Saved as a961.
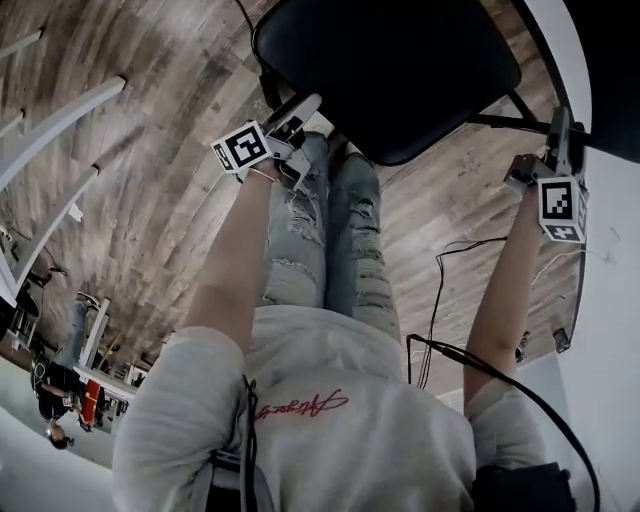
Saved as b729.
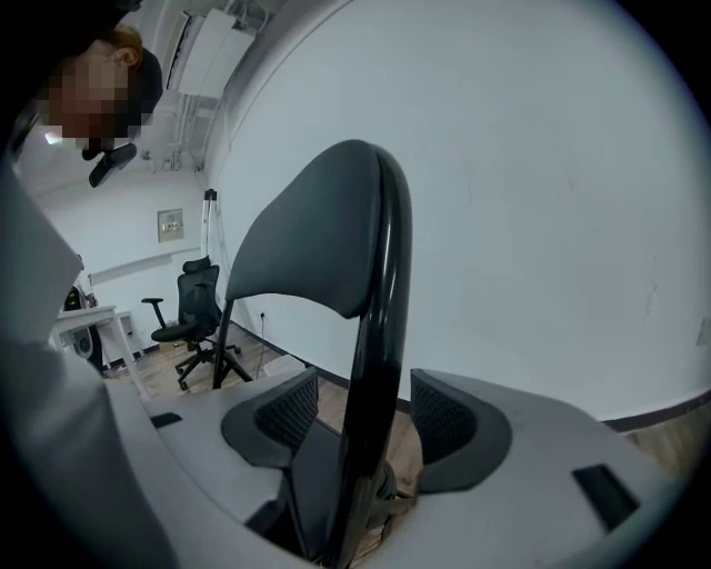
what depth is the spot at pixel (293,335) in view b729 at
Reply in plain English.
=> 1.02 m.
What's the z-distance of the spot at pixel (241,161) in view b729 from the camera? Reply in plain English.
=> Somewhere near 1.01 m.
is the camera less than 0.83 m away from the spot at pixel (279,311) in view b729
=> No.
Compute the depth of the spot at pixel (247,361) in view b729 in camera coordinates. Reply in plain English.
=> About 1.25 m from the camera.
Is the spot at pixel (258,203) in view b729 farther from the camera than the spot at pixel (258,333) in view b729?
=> No.
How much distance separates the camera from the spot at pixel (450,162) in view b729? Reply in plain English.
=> It's 0.32 m away.
